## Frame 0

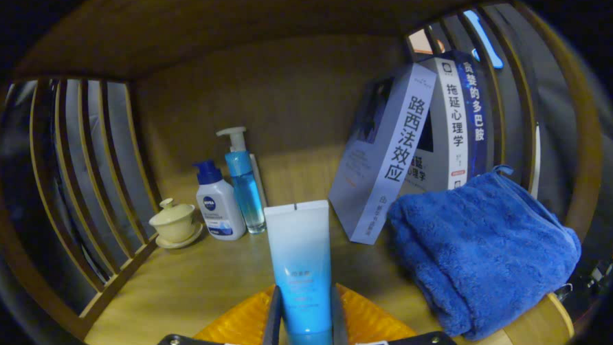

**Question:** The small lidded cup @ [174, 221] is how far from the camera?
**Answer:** 30.1 cm

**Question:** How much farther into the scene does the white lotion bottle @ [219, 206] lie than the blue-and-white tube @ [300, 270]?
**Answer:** 20.2 cm

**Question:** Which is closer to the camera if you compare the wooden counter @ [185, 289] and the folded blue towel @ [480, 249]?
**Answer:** The folded blue towel

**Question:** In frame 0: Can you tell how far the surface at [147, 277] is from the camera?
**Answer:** 23.5 cm

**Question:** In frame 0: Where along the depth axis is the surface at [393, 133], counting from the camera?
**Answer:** 23.2 cm

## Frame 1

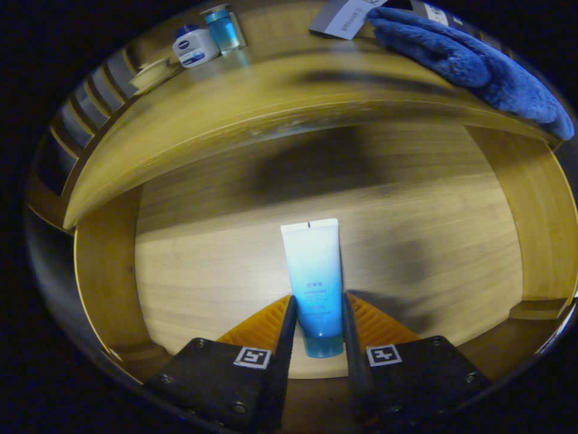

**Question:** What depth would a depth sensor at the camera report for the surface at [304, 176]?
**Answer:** 20.1 cm

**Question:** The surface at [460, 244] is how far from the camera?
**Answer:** 14.0 cm

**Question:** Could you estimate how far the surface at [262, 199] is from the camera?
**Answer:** 20.3 cm

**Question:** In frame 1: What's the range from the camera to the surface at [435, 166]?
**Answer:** 17.3 cm

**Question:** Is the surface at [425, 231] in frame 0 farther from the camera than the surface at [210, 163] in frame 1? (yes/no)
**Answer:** No

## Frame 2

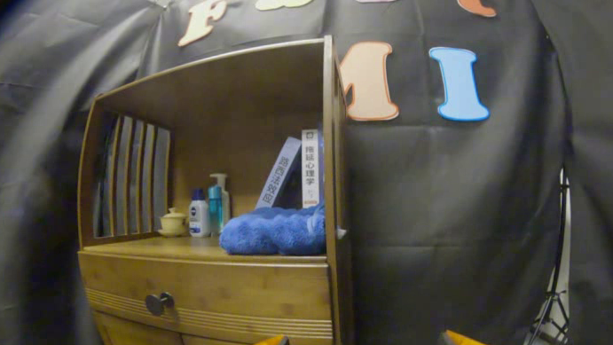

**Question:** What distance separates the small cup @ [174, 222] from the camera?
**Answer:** 74.5 cm

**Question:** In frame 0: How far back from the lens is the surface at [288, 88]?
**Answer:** 37.2 cm

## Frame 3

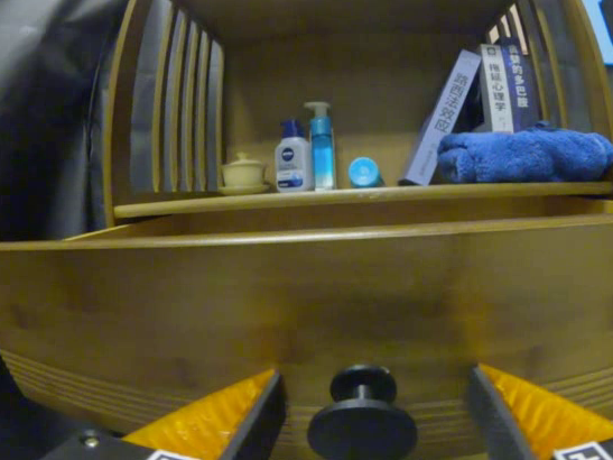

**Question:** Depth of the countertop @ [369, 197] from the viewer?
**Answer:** 32.9 cm

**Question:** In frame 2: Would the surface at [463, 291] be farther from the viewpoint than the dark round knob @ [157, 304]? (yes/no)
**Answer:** Yes

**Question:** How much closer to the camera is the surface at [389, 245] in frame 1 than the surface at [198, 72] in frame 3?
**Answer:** 40.8 cm

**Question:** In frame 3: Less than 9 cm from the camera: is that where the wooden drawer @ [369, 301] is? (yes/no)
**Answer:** No

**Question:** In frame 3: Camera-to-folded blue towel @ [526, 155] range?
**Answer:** 29.8 cm

